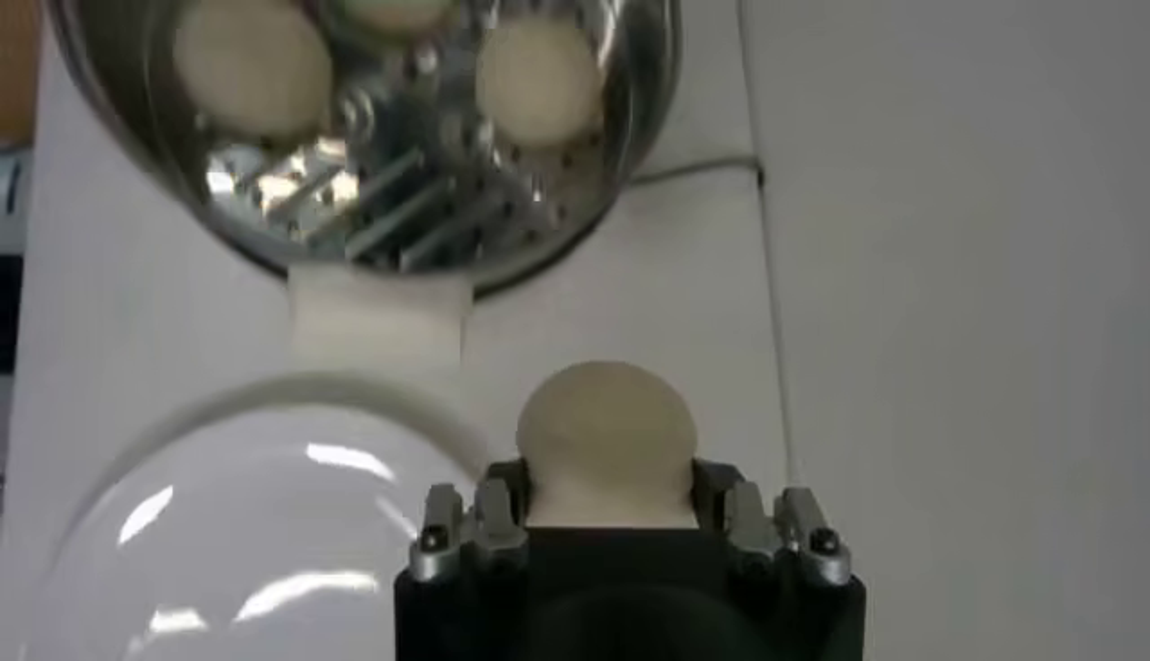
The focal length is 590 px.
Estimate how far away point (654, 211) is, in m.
0.52
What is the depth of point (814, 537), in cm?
15.3
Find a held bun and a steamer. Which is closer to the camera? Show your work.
Held bun: at (606, 431), depth ≈ 22.6 cm
Steamer: at (593, 162), depth ≈ 36.7 cm
Compare the depths: 22.6 < 36.7
Answer: held bun
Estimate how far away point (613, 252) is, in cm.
51.0
